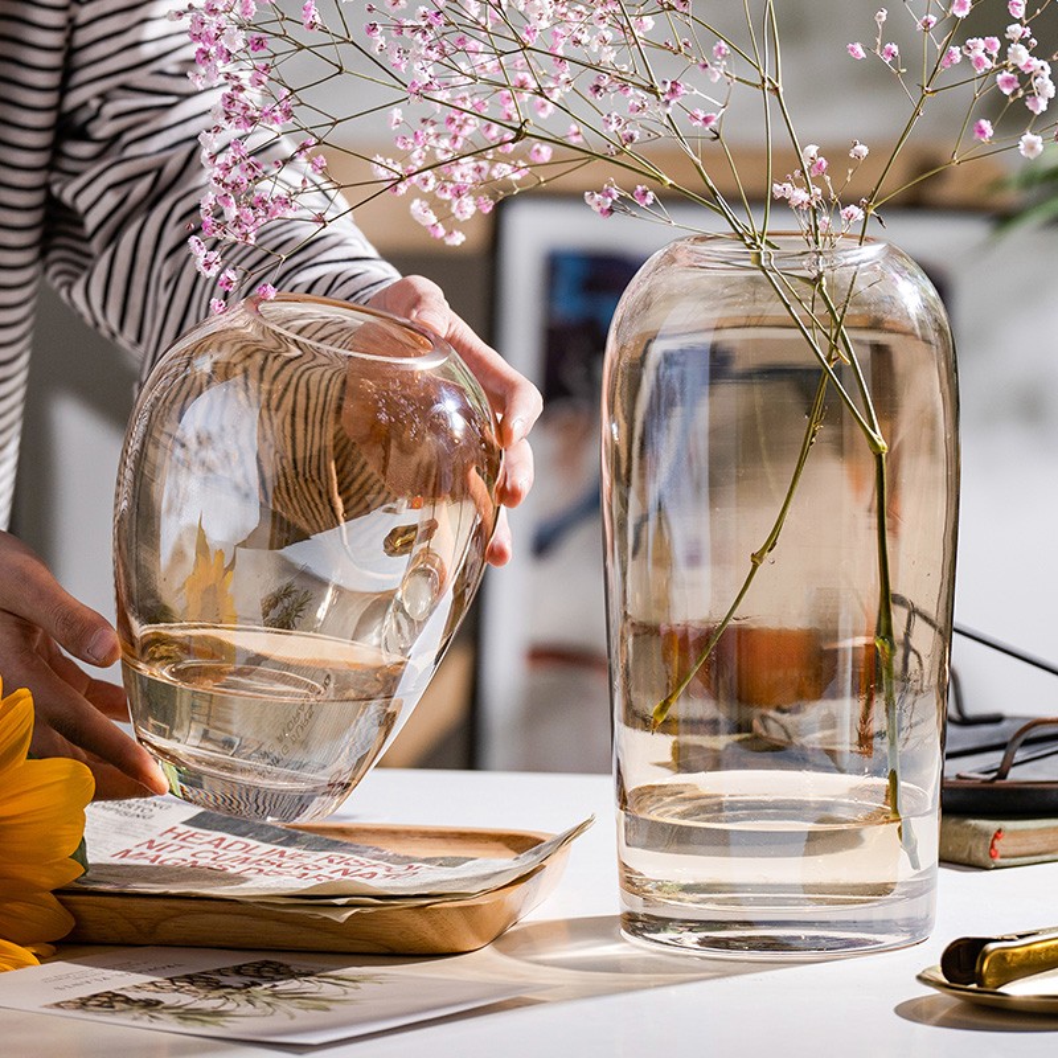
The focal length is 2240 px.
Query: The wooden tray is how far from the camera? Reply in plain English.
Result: The camera is separated from the wooden tray by 91.6 centimeters.
